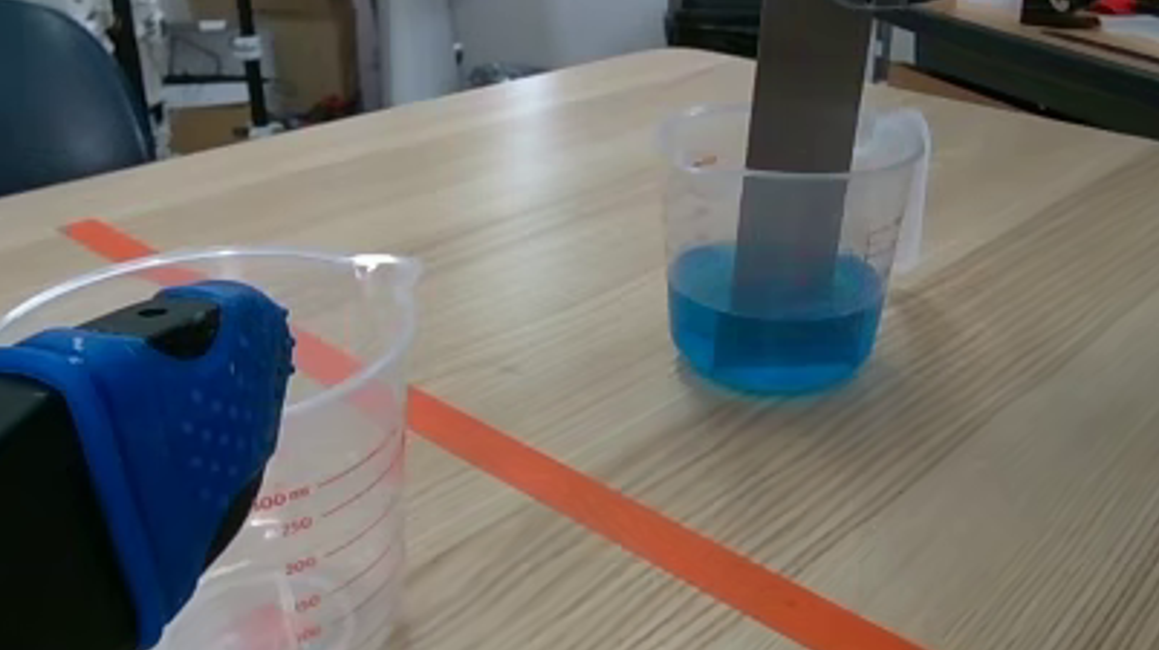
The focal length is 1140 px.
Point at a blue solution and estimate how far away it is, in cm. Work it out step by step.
Pixel: (767, 345)
Opposite edges: (671, 315), (876, 330)
Apparent size = sqrt((876 - 671)^2 + (330 - 315)^2) = 206 px
Real size: about 7.3 cm
Depth = focal length * real size / apparent size = 1140 * 7.3 / 206 = 40.4 cm
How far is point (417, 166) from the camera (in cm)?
64.1
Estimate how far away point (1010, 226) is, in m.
0.576
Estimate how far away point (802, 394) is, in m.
0.408
